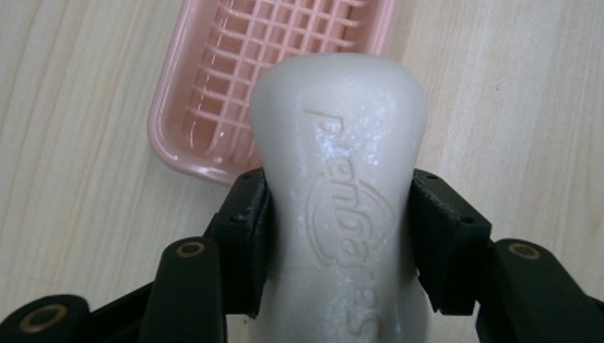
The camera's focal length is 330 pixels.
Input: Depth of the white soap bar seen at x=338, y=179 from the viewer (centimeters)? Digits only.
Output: 8.0
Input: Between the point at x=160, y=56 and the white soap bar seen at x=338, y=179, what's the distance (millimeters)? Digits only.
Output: 134
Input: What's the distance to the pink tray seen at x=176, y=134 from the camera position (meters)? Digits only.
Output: 0.141
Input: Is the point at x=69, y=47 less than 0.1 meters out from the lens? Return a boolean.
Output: false
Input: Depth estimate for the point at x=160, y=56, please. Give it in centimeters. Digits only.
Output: 16.7
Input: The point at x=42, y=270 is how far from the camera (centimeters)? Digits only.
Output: 16.7
